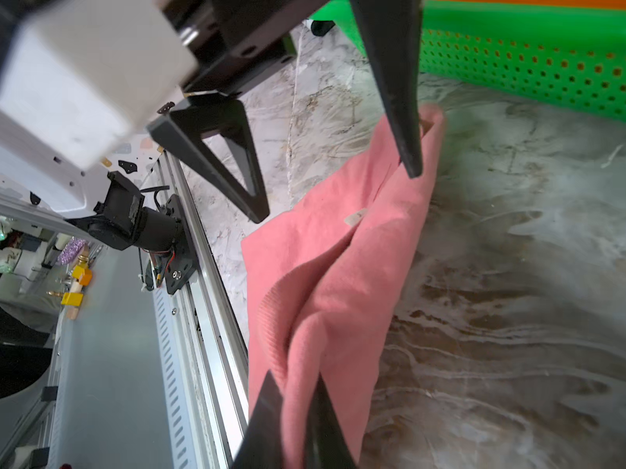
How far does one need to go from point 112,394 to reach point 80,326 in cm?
29.7

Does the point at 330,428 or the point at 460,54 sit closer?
the point at 330,428

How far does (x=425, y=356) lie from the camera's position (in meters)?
0.193

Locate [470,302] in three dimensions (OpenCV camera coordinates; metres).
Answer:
(0.107, 0.043, 0.189)

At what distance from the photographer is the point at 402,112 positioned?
10.4 centimetres

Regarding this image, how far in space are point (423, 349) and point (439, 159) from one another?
146mm

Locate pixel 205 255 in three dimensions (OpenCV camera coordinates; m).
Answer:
(-0.164, 0.030, 0.389)

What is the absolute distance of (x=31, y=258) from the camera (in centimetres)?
99.8

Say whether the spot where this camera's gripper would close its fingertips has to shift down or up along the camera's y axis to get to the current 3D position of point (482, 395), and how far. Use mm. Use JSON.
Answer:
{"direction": "down", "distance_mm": 42}

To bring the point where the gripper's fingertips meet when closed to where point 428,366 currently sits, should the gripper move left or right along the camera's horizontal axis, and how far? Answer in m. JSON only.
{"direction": "right", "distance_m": 0.086}

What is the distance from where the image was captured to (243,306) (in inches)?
12.20

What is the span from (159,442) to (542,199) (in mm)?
448

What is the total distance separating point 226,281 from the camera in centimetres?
34.2

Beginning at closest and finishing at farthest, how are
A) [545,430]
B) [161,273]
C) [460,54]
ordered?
[545,430] → [460,54] → [161,273]

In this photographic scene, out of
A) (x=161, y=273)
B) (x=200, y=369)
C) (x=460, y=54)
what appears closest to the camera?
(x=460, y=54)

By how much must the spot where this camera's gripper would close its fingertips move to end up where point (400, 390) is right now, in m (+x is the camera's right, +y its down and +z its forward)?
(0.068, 0.054, 0.099)

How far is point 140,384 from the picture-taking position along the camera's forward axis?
0.374 m

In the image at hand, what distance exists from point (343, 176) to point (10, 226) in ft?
4.423

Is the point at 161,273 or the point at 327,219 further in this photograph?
the point at 161,273

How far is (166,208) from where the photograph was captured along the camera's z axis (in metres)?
0.485

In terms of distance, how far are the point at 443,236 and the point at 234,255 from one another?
252mm

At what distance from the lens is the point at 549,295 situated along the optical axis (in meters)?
0.169

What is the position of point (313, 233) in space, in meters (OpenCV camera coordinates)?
(0.000, -0.001, 0.267)

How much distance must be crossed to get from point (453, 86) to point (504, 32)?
89 mm

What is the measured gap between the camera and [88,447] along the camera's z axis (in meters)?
0.400

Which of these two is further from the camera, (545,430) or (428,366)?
(428,366)

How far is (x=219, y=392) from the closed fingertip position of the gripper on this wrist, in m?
0.243
